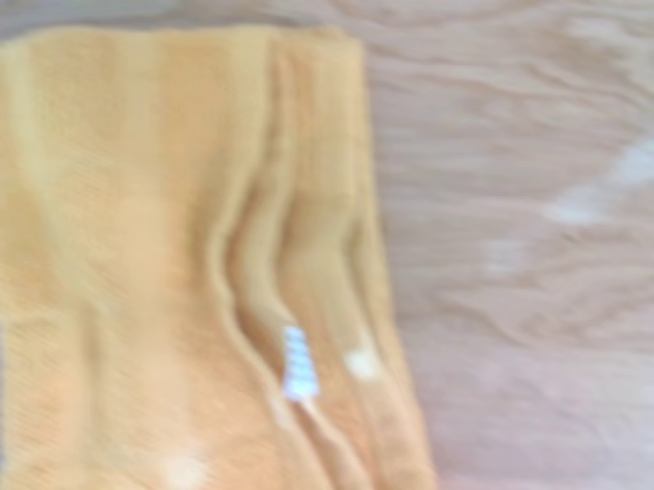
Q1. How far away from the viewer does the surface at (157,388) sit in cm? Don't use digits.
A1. Twenty-three centimetres.

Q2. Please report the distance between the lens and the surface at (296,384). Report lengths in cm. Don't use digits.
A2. Twenty-four centimetres.

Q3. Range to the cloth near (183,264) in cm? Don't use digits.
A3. Twenty-four centimetres.

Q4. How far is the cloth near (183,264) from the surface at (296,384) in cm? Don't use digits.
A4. Six centimetres.

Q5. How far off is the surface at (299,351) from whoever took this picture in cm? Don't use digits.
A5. Twenty-four centimetres.

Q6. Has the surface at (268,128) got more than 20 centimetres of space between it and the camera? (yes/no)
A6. Yes.

